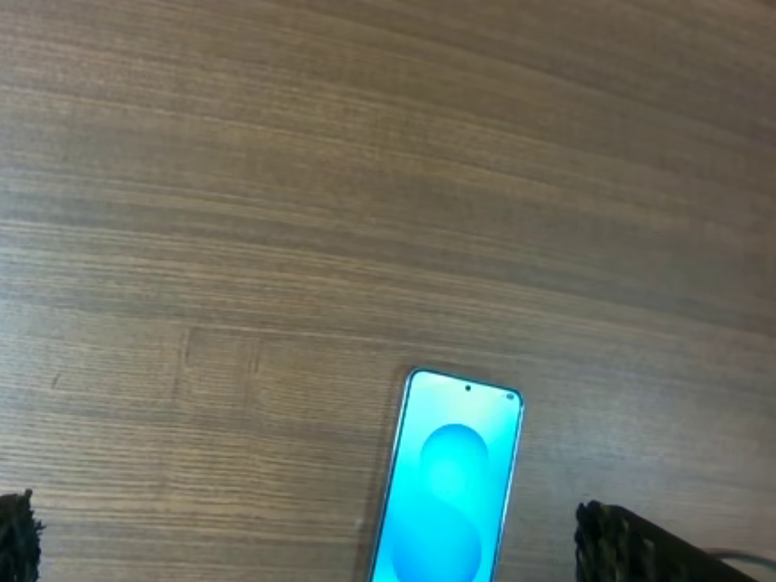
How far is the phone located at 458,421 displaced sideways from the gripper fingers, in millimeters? Right by 77 mm.
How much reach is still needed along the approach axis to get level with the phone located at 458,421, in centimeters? 19.4 cm.
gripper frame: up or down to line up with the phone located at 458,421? Down.
